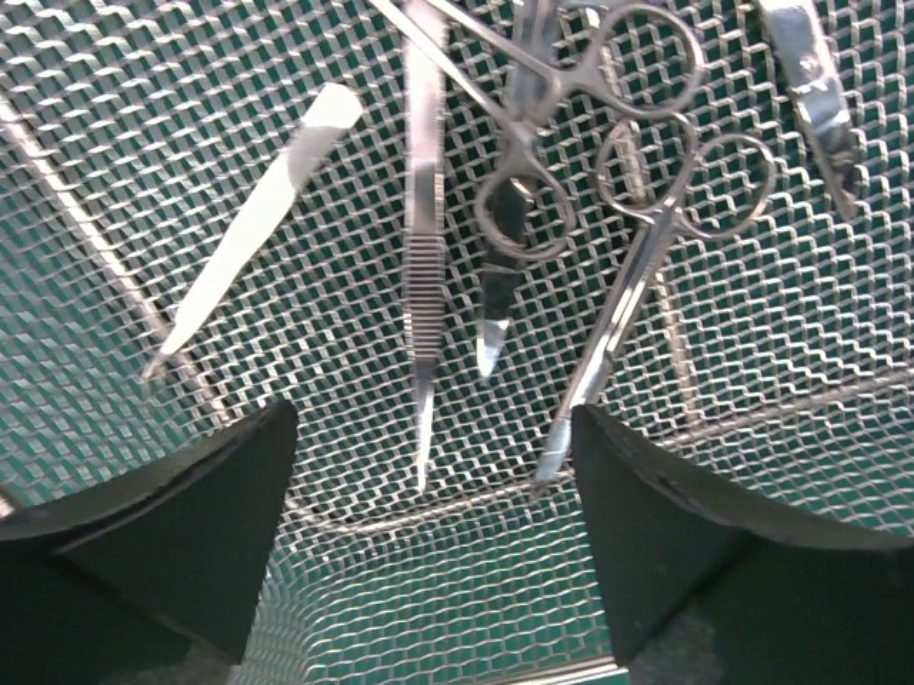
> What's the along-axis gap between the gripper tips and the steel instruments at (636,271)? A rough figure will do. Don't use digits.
Five centimetres.
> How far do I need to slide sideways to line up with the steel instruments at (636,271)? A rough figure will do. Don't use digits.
Right by six centimetres.
